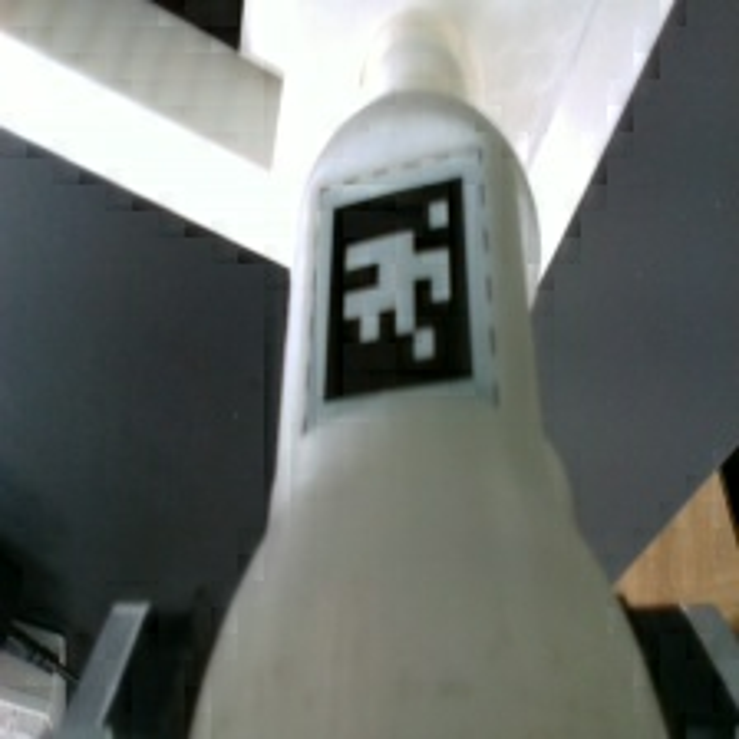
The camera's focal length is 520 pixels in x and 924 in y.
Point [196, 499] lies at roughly 296 mm from the camera.
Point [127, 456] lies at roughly 281 mm from the camera.
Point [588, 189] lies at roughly 195 mm from the camera.
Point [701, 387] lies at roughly 241 mm from the camera.
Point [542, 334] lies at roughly 229 mm from the camera.
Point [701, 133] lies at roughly 184 mm from the camera.
